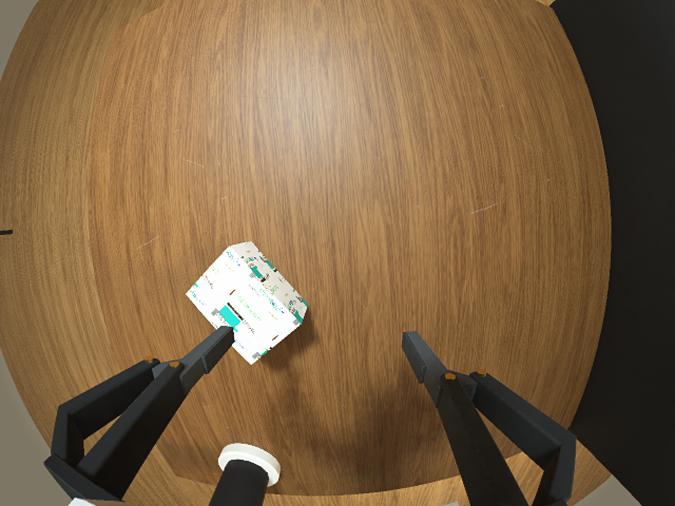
- Compared with point column 611, row 297, is the box seen at column 248, row 299 farther from the camera?
= no
- What's the depth to point column 234, row 215 in mm?
= 245
- distance camera point column 204, row 214
(in mm)
= 244
- What is the distance between the camera and point column 265, row 51 in mm?
= 224
- From this vantage point, how far off is point column 399, row 348 in mm?
= 260
- Find the distance between point column 439, row 97 and the camera. (in mm)
= 231
- Estimate how far from the lens point column 294, row 353 is. (in mm)
= 261
